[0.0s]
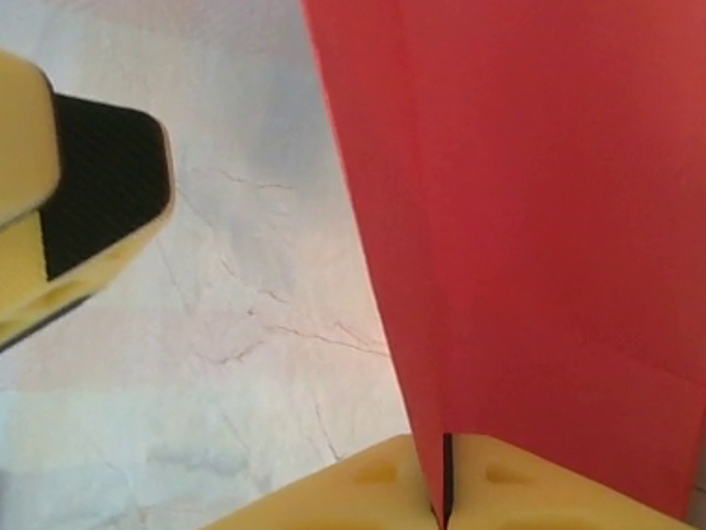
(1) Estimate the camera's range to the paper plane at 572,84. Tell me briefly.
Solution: The range from the camera to the paper plane at 572,84 is 10.3 cm.
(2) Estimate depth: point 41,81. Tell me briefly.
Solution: The estimated depth of point 41,81 from the camera is 7.8 cm.
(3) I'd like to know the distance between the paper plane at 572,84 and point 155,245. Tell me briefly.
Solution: distance from the paper plane at 572,84 to point 155,245 is roughly 17.3 cm
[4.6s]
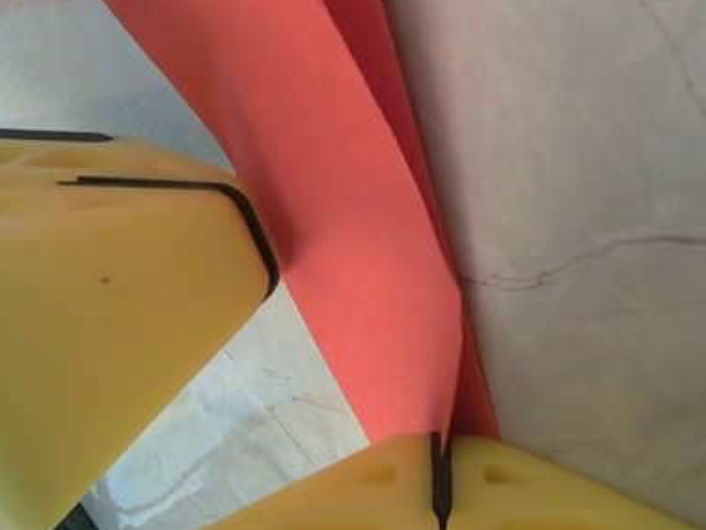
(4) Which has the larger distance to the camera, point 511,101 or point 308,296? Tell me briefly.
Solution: Between point 511,101 and point 308,296, the one lying at greater depth is point 308,296.
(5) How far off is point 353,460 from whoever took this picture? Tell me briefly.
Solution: Point 353,460 lies at roughly 8.4 cm from the camera.
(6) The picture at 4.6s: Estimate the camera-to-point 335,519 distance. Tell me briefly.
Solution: Point 335,519 is at a depth of 7.2 cm.
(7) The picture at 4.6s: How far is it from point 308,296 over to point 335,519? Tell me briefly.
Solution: The Euclidean distance from point 308,296 to point 335,519 measures 3.7 cm.
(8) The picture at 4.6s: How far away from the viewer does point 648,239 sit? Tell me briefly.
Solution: Relative to the camera, point 648,239 sits at a depth of 5.9 cm.
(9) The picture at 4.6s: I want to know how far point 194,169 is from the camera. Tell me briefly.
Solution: The depth of point 194,169 is 10.0 cm.
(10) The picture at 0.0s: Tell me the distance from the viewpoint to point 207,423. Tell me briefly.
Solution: Seen from the camera, point 207,423 lies at a depth of 20.5 cm.
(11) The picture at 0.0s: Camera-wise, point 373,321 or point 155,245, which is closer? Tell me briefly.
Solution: Of point 155,245 and point 373,321, the one nearer the lens is point 373,321.
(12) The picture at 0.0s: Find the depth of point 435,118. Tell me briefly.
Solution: Point 435,118 lies at roughly 11.8 cm from the camera.
